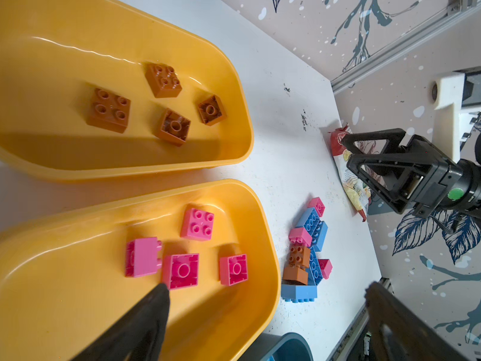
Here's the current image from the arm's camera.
Q: What is the two-direction offset between the gripper axis and the small brown lego near <110, 106>?
A: left: 16.2 centimetres; up: 5.4 centimetres
Q: Should the jaws be shifted right to match up with the studded pink cube near <199, 220>? True or false?
A: false
Q: Distance between end-effector fingertips and the pink lego near <142, 261>?
A: roughly 14.8 centimetres
Q: How far ahead, along the approach direction, is the small brown lego near <110, 106> from the gripper fingers?
A: roughly 15.6 centimetres
Q: Is the studded pink cube near <199, 220> still farther away than 30 centimetres along the line the tool tip is pointing? True or false?
A: false
